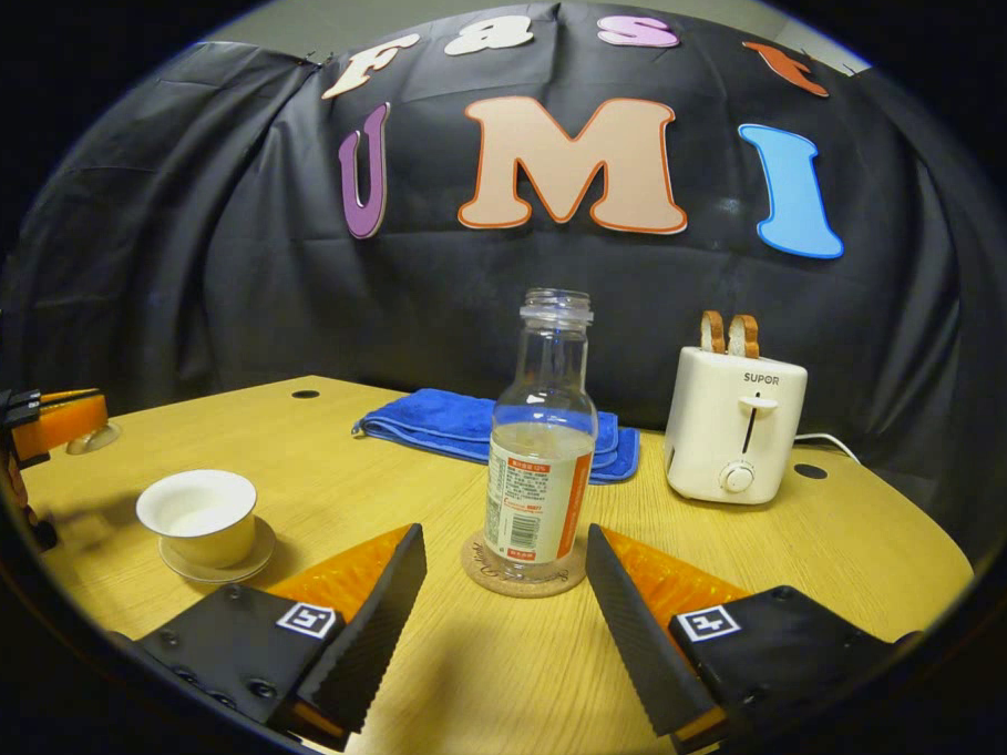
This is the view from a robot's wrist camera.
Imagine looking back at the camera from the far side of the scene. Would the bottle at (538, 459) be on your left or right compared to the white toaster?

Right

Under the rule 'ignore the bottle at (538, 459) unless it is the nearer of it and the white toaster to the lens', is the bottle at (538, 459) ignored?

No

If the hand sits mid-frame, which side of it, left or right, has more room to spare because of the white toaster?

Left

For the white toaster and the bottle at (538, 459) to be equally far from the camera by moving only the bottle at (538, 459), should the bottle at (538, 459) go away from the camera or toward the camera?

Away from the camera

